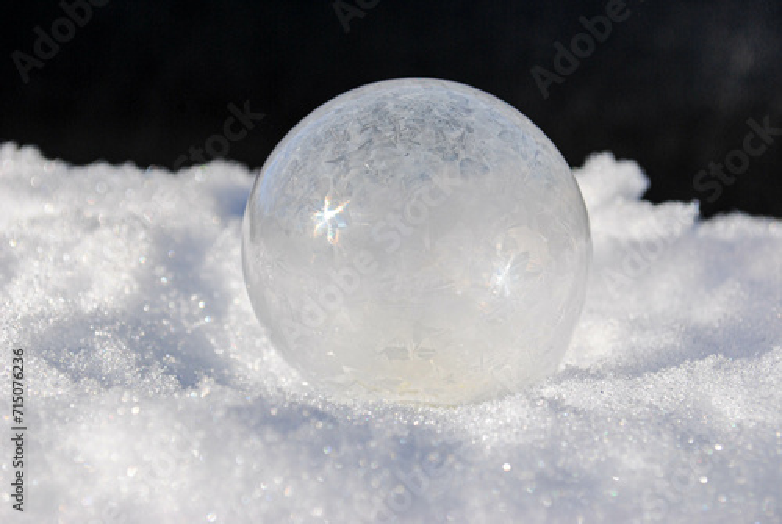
Relative to the camera, the translucent sphere sits at a depth of 209 millimeters.
A straight line from the spot at pixel <738, 299> to the translucent sphere at <418, 244> would be 101 millimeters long.
Between the spot at pixel <85, 260> and the spot at pixel <373, 338>, the nearer to the camera turns out to be the spot at pixel <373, 338>.
The direct distance between the spot at pixel <85, 260> and the spot at pixel <529, 182> works out to 107 millimeters.
